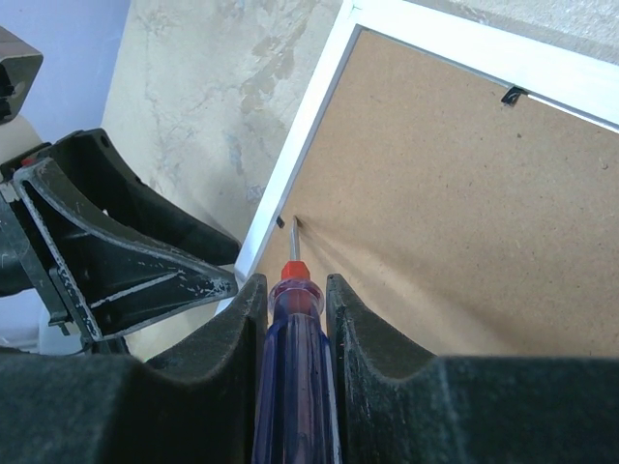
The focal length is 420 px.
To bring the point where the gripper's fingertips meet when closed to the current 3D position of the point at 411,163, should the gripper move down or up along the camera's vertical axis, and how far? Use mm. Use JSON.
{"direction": "up", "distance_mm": 48}

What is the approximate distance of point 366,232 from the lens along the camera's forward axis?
0.665ft

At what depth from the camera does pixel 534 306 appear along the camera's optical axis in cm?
14.6

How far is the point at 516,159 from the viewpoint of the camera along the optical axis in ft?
0.503

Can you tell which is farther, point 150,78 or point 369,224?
point 150,78

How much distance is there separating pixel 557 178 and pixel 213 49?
0.270 meters

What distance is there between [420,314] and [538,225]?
59mm

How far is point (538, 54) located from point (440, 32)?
46 mm

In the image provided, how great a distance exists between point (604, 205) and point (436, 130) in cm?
7.0

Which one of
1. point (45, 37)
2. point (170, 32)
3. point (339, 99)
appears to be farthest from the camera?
point (45, 37)

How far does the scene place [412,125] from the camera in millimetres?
189

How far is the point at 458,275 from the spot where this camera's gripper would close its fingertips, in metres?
0.065

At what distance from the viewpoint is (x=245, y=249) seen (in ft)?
0.894

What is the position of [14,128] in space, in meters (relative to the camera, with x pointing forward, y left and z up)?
(0.219, 0.156, 0.055)

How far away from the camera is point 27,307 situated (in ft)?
2.118

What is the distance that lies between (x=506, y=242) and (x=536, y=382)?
13.3 cm

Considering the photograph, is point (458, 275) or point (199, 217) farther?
point (199, 217)

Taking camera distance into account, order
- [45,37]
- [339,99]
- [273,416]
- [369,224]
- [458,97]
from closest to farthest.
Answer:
[273,416]
[458,97]
[369,224]
[339,99]
[45,37]

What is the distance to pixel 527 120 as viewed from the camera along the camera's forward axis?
0.497 feet

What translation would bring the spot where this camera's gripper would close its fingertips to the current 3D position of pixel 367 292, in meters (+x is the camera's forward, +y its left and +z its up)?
(0.051, -0.031, -0.011)

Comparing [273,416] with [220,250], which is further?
[220,250]

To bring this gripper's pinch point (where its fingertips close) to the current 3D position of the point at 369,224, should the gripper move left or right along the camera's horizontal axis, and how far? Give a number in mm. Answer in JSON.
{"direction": "right", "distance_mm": 33}

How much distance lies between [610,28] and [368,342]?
13.6 centimetres

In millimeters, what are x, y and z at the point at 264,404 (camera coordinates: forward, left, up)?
(108, 12, -45)

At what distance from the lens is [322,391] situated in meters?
0.110

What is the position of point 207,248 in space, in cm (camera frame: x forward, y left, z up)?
(27.4, 6.7, -1.1)

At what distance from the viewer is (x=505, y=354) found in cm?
15.2
